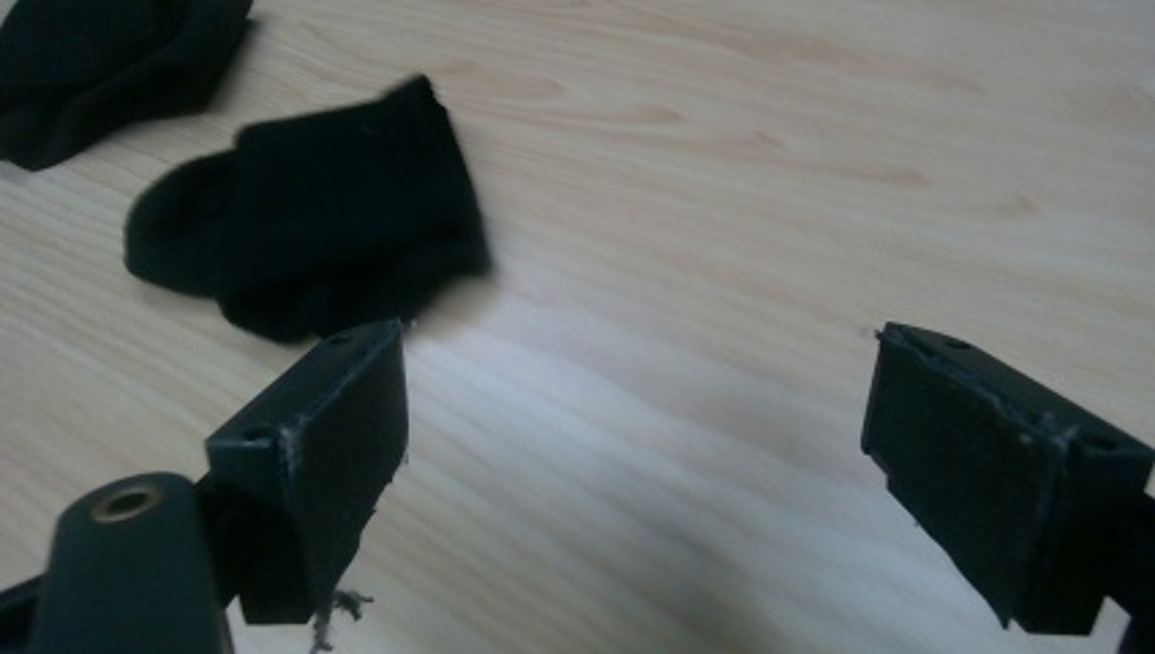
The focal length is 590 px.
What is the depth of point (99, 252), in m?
0.202
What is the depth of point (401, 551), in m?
0.139
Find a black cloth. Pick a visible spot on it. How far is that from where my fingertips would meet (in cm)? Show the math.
Where the fingertips would meet: pixel (623, 361), depth ≈ 11.2 cm
Black cloth: pixel (314, 224), depth ≈ 17.6 cm
Forward = object depth - fingertip depth = 17.6 - 11.2 = 6.4 cm
Right of the fingertips ≈ -8.7 cm
Down from the fingertips ≈ -3.7 cm
Total distance = √(forward² + right² + down²) = √(6.4² + (-8.7)² + (-3.7)²) = 11.4 cm
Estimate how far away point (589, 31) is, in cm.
25.7
